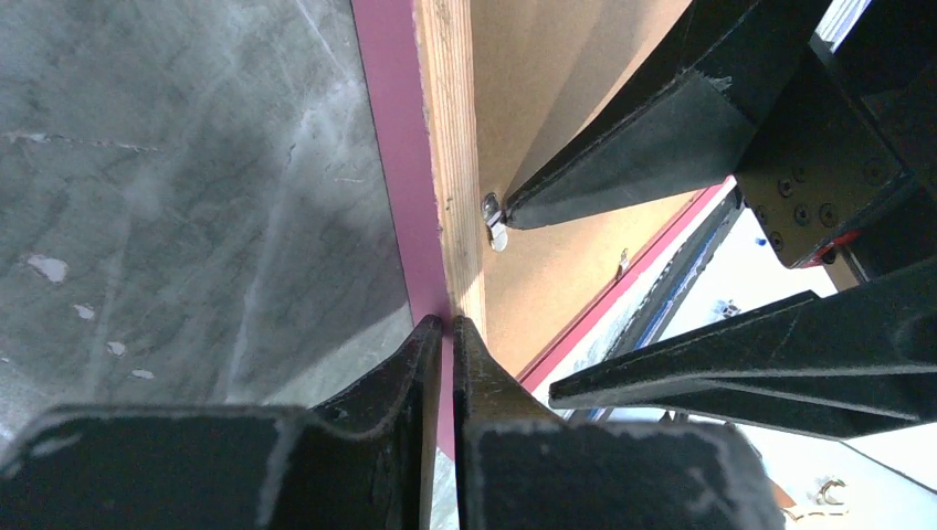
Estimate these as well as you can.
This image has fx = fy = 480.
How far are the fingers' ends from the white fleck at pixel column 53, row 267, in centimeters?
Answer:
Around 10 cm to the white fleck at pixel column 53, row 267.
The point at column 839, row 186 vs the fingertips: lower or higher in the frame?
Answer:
The point at column 839, row 186 is higher in the frame.
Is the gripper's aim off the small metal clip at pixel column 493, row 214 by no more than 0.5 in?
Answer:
No.
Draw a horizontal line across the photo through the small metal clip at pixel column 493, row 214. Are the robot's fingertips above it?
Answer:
No.
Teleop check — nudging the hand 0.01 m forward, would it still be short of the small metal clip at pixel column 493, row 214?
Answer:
Yes.
